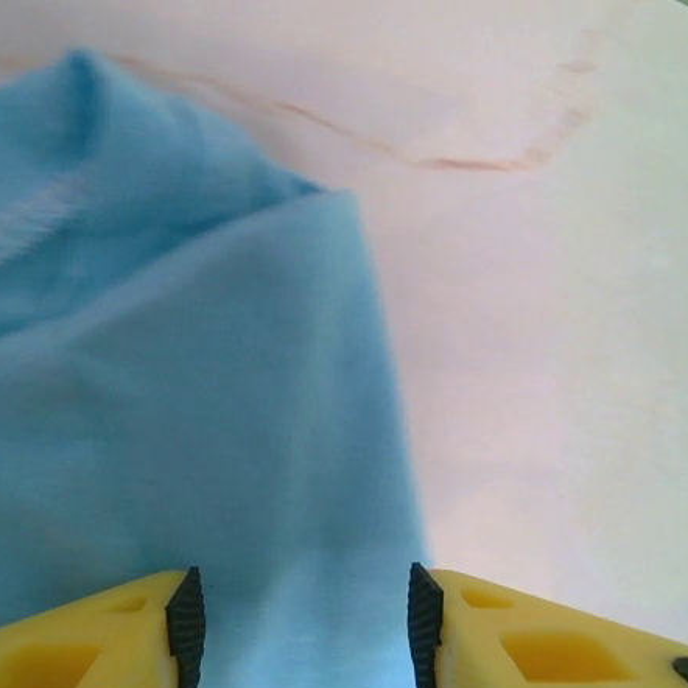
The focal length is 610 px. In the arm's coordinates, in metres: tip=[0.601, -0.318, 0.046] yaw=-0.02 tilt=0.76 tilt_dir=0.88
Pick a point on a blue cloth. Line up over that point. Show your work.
Blue cloth: pixel (95, 365)
Going straight down, the gripper lands at: (255, 579)
Error right in the picture: about -0.030 m
Error up in the picture: about 0.036 m
Picture right, in the arm's axes = (cos(yaw), sin(yaw)) = (cos(-0.02), sin(-0.02)) = (1.000, -0.020)
Picture up, in the arm's axes = (-sin(yaw), cos(yaw)) = (0.020, 1.000)
Move = error right * picture right + error up * picture up = -0.030 * (1.000, -0.020) + 0.036 * (0.020, 1.000) = (-0.029, 0.037) m
Goal = tip + move = (0.601, -0.318) + (-0.029, 0.037) = (0.572, -0.281) m
Length of the move = sqrt((-0.029)^2 + 0.037^2) = 0.047 m
Lined up already (within 0.02 m)? 0.047 >= 0.02, so no
